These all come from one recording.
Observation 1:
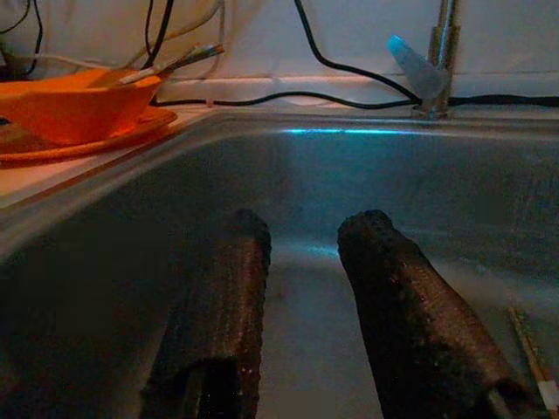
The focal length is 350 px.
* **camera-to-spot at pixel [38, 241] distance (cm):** 21.9
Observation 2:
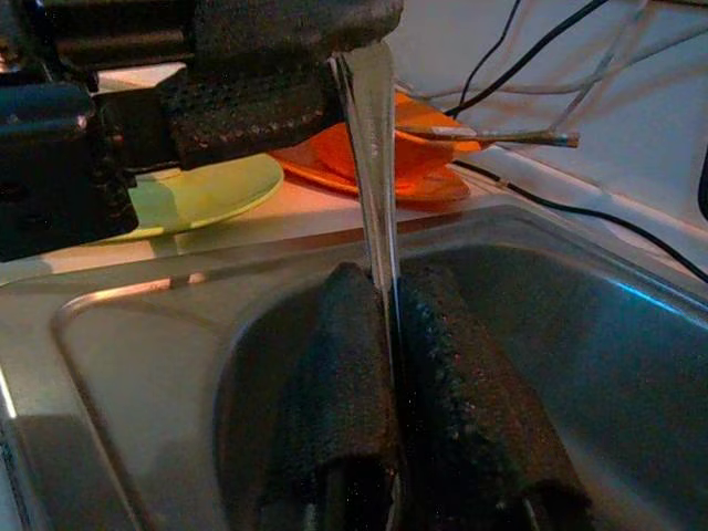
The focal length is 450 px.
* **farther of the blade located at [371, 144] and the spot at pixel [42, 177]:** blade located at [371, 144]
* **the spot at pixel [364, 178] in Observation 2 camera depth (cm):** 11.0
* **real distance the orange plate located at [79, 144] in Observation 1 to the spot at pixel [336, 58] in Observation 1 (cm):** 30.6
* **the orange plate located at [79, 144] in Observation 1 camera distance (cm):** 36.0
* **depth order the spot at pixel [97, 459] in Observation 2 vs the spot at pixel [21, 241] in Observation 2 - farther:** spot at pixel [97, 459] in Observation 2
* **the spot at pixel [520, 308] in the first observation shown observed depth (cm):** 35.2
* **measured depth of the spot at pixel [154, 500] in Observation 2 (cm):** 12.2
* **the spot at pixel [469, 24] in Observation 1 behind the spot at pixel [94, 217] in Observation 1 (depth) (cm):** 11.4
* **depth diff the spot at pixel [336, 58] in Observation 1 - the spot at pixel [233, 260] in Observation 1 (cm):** 35.6
